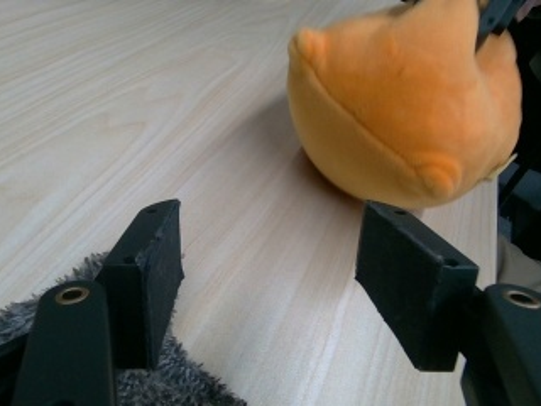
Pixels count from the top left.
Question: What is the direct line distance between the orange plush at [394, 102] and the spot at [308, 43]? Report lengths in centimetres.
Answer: Around 5.1 centimetres.

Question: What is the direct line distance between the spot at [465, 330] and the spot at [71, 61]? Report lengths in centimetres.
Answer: Around 27.0 centimetres.

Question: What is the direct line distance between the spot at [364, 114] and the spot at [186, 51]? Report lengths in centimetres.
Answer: Around 17.7 centimetres.

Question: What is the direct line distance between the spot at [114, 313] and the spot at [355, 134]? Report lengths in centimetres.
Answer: Around 14.4 centimetres.

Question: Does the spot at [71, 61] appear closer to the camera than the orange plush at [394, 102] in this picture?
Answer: No.

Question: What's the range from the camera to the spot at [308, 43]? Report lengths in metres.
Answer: Around 0.183 metres.

